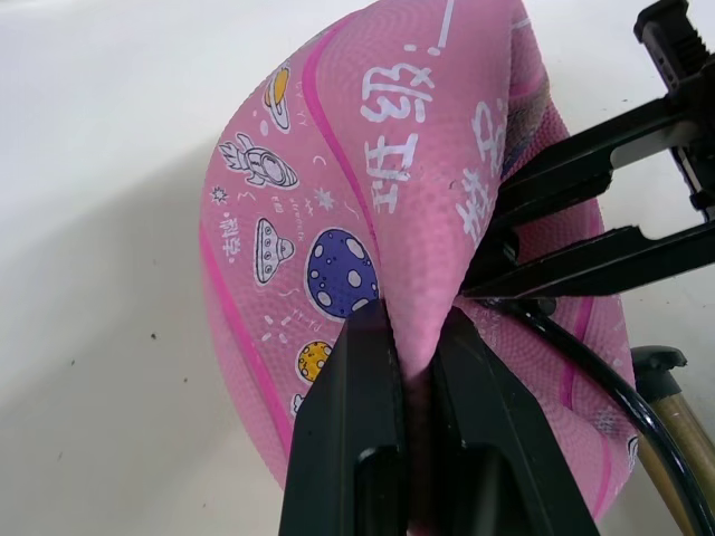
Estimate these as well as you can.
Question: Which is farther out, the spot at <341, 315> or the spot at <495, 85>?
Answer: spot at <341, 315>

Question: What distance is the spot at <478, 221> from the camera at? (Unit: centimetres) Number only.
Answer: 7.4

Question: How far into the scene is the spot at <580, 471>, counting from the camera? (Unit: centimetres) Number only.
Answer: 10.6

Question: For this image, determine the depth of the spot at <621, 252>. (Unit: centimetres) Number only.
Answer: 11.1

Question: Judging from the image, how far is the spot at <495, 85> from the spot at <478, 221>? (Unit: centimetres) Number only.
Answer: 2.9

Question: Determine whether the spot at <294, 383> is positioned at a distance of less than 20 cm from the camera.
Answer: Yes.

